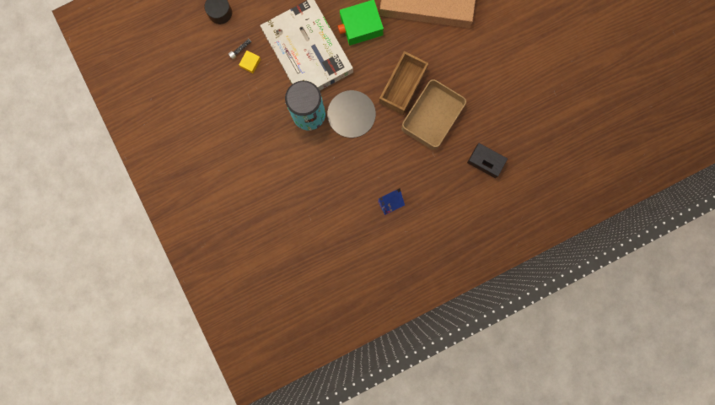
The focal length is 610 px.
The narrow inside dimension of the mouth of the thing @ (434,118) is 3.1 inches.
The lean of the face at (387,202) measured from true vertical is 26 degrees.
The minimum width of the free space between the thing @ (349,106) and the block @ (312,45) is 1.0 inches.
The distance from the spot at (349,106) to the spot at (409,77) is 5.3 inches.
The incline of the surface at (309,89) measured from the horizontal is 1 degree.
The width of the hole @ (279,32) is 0.5 inches.
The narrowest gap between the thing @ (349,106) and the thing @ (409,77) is 0.4 inches.
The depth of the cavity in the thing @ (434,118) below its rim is 1.1 inches.
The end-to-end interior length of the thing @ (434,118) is 4.4 inches.
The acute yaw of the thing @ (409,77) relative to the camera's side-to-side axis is 63 degrees.
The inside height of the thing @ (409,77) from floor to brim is 1.2 inches.
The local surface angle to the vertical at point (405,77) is 90 degrees.
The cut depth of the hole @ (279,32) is 0.5 inches.
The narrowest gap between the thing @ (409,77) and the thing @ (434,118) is 0.4 inches.
